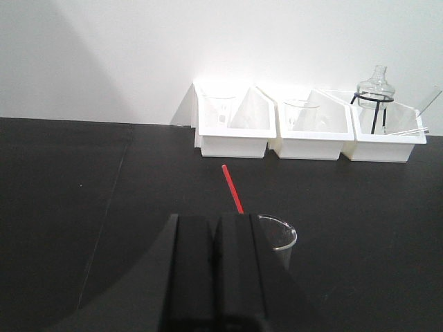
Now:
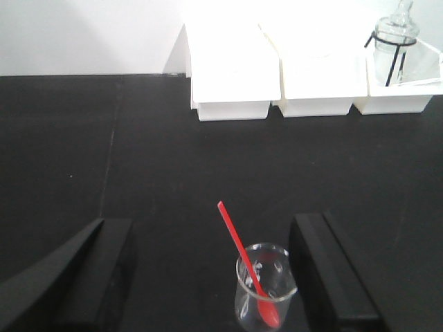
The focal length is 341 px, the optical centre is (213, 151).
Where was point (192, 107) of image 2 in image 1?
[195, 146]
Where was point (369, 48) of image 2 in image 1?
[354, 105]
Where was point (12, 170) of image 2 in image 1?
[26, 178]
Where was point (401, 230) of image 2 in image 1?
[395, 242]
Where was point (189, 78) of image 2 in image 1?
[194, 126]
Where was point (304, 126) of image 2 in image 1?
[299, 166]
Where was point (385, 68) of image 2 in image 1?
[369, 123]
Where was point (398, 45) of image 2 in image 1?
[378, 101]
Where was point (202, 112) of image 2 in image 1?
[205, 147]
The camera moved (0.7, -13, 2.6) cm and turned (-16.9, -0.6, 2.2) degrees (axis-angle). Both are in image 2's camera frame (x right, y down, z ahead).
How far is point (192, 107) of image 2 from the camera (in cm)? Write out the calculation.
Match in image 1: (195, 146)
Lens distortion: small
With the camera's turn undone = (195, 146) rotated by (16.9, 0.6, -2.2) degrees = (196, 43)
Shift in y = 43 - 107 = -64 px
Pixels from centre = 43 - 151 = -108 px
Depth = (focal length × move down - pixels from centre × move ahead) / shift = (341 × (-13) - (-108) × 2.6) / (-64) = (-4433 - (-280.8)) / (-64) = -4152.2 / (-64) = 64.9 cm
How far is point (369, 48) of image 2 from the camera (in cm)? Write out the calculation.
Match in image 1: (354, 105)
Lens distortion: small
With the camera's turn undone = (354, 105) rotated by (16.9, 0.6, -2.2) degrees = (367, -12)
Shift in y = -12 - 48 = -60 px
Pixels from centre = -12 - 151 = -163 px
Depth = (focal length × move down - pixels from centre × move ahead) / shift = (341 × (-13) - (-163) × 2.6) / (-60) = (-4433 - (-423.8)) / (-60) = -4009.2 / (-60) = 66.8 cm
